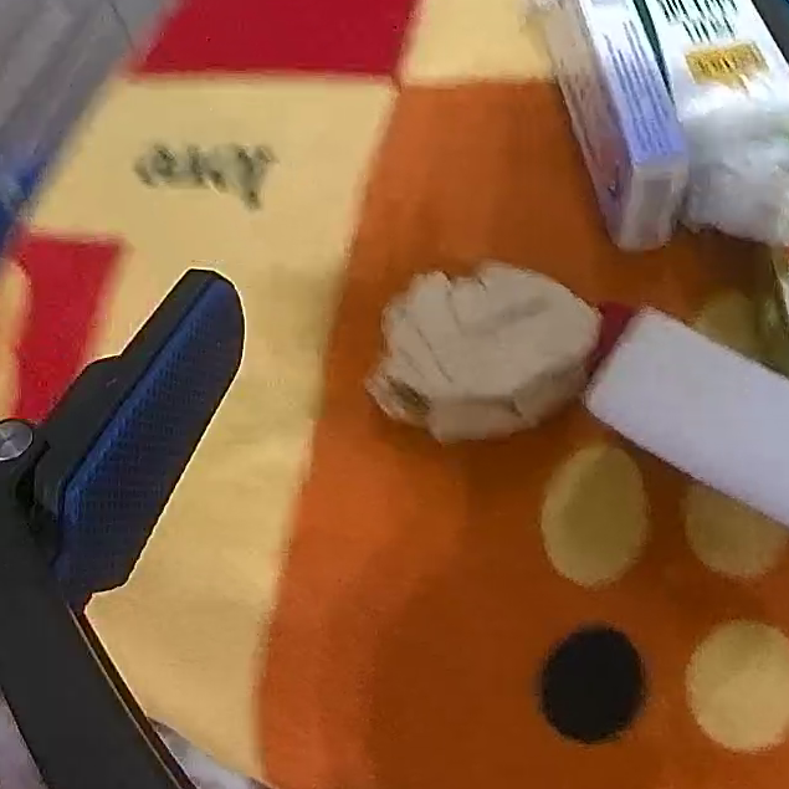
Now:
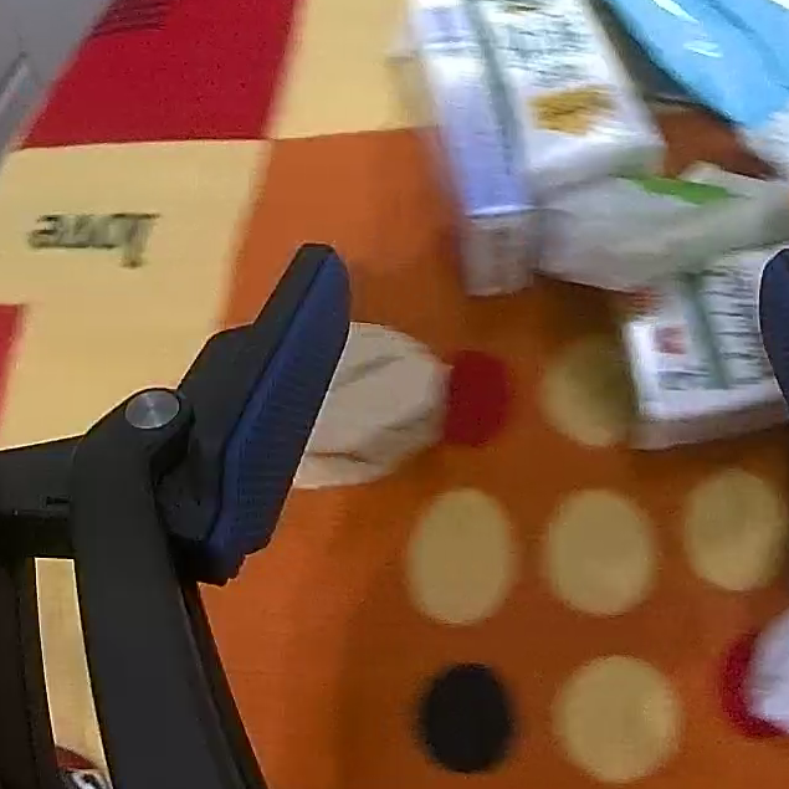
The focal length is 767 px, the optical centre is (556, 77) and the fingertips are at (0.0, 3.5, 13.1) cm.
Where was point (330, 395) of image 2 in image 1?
[475, 343]
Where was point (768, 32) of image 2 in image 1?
out of view
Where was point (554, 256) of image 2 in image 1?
[713, 207]
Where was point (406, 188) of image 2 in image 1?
[545, 138]
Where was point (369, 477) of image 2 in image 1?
[512, 428]
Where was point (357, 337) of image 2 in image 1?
[501, 285]
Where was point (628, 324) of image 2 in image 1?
[783, 278]
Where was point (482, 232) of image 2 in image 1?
[641, 181]
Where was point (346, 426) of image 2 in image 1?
[503, 370]
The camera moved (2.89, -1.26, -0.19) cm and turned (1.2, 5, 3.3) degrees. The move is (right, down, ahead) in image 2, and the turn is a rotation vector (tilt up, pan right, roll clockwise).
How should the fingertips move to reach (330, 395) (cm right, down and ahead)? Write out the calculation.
In image 1: (475, 343)
Lens distortion: too large to triangulate
Depth by eye ≈ 18.2 cm
Right of the camera ≈ -5.9 cm
Down from the camera ≈ 8.3 cm
From the fingertips = (right, down, depth) − fingertips = (-5.9, 8.3, 18.2) − (0.0, 3.5, 13.1) = (-5.9, 4.8, 5.1) cm
Between the fingers? no
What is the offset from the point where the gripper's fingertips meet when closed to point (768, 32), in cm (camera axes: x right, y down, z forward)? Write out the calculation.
In image 1: out of view, so can't triangulate
Depth by eye ≈ 28.9 cm
Right of the camera ≈ 8.2 cm
Down from the camera ≈ -1.7 cm
From the fingertips = (right, down, depth) − fingertips = (8.2, -1.7, 28.9) − (0.0, 3.5, 13.1) = (8.2, -5.2, 15.8) cm
Between the fingers? no
